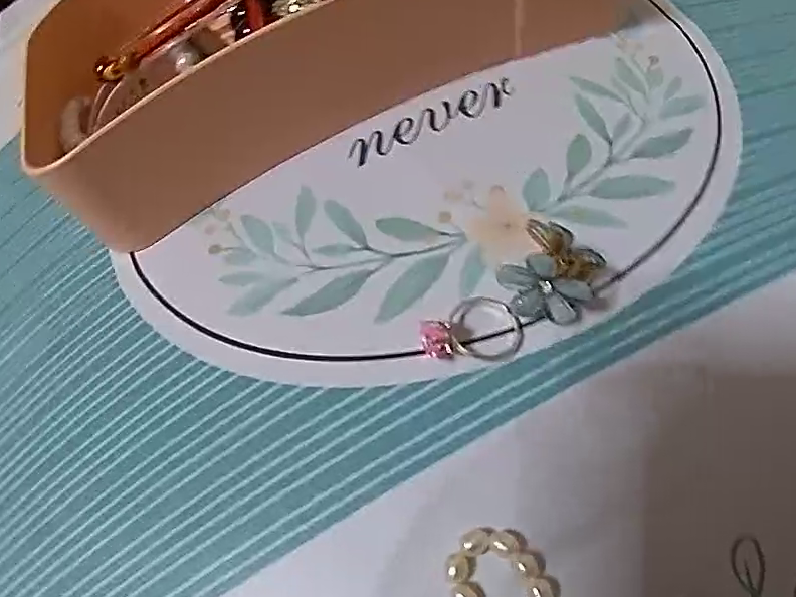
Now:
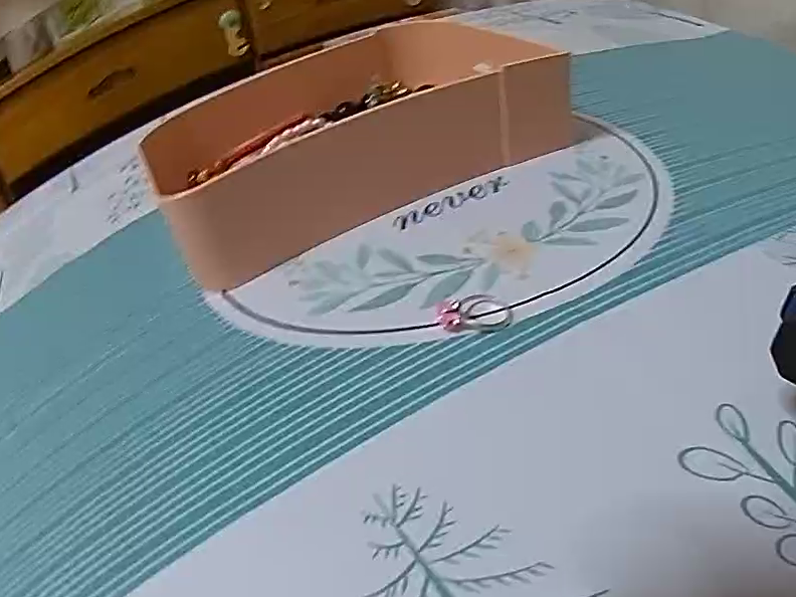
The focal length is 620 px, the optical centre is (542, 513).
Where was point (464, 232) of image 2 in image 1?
[444, 182]
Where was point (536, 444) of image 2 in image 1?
[506, 577]
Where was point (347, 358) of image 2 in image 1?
[280, 399]
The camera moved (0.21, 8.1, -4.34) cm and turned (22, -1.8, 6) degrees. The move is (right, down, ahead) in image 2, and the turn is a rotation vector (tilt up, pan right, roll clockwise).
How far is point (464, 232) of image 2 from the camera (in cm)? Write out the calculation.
Same point in image 1: (444, 182)
Lens distortion: too large to triangulate
Depth by eye ≈ 21.4 cm
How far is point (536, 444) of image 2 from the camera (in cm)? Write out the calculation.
Same point in image 1: (506, 577)
Lens distortion: small
Without the rotation = (506, 577) rotated by (-22, 1.8, -6) degrees = (544, 843)
Shift in y = 843 − 444 = 399 px
Pixels from centre = 843 − 513 = 330 px
Depth = (focal length × move down − pixels from centre × move ahead) ÷ shift = (620 × 8.1 − 330 × (-4.34)) ÷ 399 = (5022 − (-1432.2)) ÷ 399 = 6454.2 ÷ 399 = 16.2 cm
